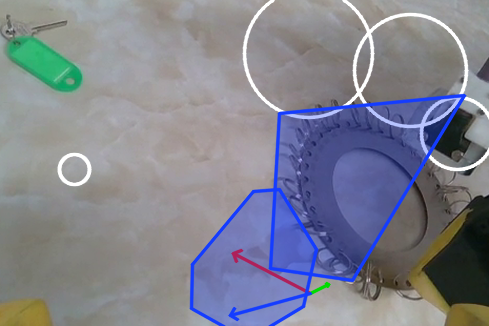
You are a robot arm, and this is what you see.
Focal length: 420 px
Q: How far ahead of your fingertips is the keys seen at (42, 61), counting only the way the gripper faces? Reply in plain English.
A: 19.0 cm.
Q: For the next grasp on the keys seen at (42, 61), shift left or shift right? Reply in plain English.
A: Left, I think.
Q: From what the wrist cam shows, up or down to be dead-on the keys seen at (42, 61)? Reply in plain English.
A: The answer is up.
